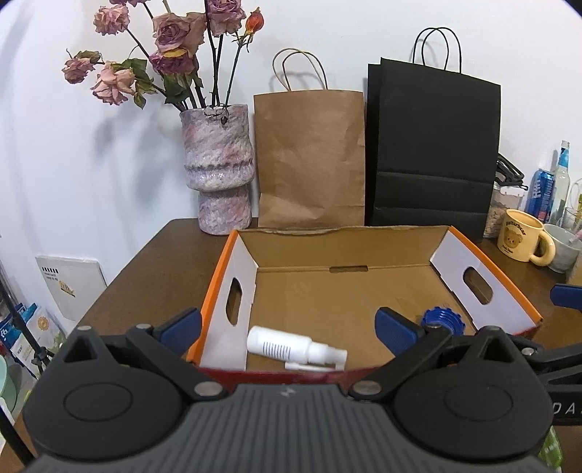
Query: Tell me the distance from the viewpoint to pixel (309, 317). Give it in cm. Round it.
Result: Close to 32cm.
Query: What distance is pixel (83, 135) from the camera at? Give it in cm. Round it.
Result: Depth: 54cm.
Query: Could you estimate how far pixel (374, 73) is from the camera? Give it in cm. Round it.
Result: Approximately 40cm.
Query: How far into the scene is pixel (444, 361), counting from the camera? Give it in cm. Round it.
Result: Its depth is about 8cm.
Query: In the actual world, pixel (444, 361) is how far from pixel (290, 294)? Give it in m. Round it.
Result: ~0.28m
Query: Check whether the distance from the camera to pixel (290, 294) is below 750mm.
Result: Yes
